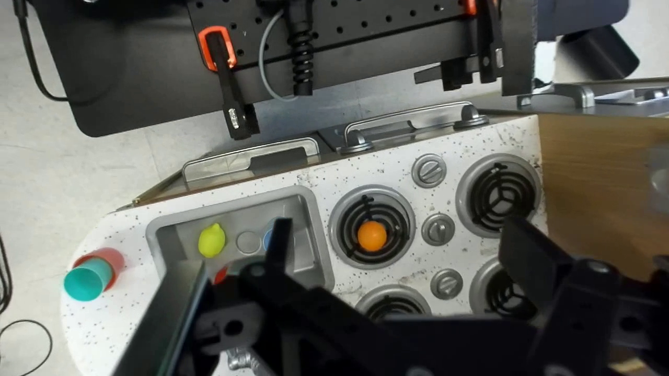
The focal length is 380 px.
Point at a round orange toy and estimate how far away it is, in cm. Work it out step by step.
Position in the image: (372, 235)
Endpoints: (369, 251), (374, 221)
Span in pixels = sqrt((374 - 369)**2 + (251 - 221)**2) = 30 px
Actual span ~ 4.6 cm
Distance = focal length * actual span / span in pixels = 380 * 4.6 / 30 = 58.3 cm
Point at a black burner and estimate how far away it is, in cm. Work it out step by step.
Position in the image: (503, 195)
Endpoints: (485, 228), (517, 173)
Span in pixels = sqrt((517 - 485)**2 + (228 - 173)**2) = 64 px
Actual span ~ 9.8 cm
Distance = focal length * actual span / span in pixels = 380 * 9.8 / 64 = 58.2 cm
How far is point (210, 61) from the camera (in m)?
0.376
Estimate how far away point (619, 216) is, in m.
0.461
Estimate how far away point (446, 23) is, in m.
0.401
